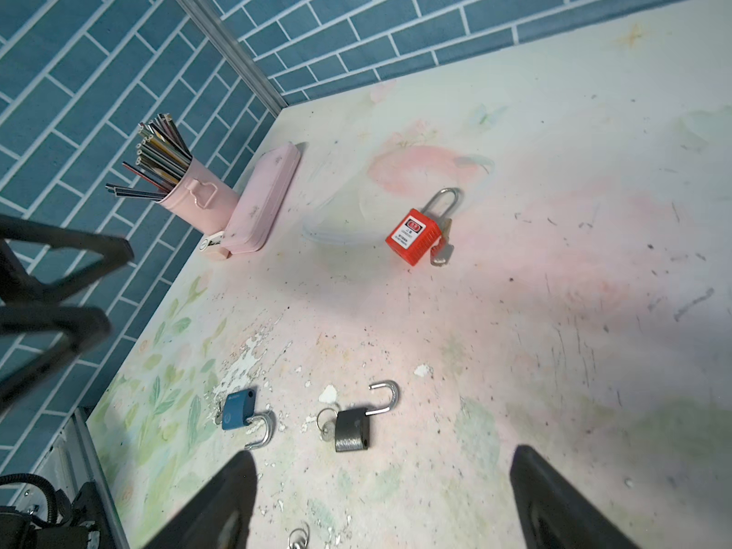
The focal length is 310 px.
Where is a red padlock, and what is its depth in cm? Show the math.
Position in the image: (416, 233)
Endpoints: (412, 208), (441, 233)
Apparent span = √((441 - 412)² + (233 - 208)²) = 38 px
Physical span ≈ 4.0 cm
Depth = focal length · physical span / apparent span = 310 · 4.0 / 38 = 32.6 cm
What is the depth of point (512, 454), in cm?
21.1
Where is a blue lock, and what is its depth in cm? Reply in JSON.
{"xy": [239, 406], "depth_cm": 34.4}
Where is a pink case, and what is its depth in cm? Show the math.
Position in the image: (251, 222)
Endpoints: (237, 253), (286, 143)
Apparent span = √((286 - 237)² + (253 - 143)²) = 120 px
Physical span ≈ 20.2 cm
Depth = focal length · physical span / apparent span = 310 · 20.2 / 120 = 52.2 cm
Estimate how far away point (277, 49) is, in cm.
63.1
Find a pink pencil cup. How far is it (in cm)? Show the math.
Position in the image: (202, 199)
Endpoints: (186, 221), (219, 179)
Apparent span = √((219 - 186)² + (221 - 179)²) = 53 px
Physical span ≈ 8.4 cm
Depth = focal length · physical span / apparent span = 310 · 8.4 / 53 = 49.1 cm
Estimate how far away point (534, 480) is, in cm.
7.9
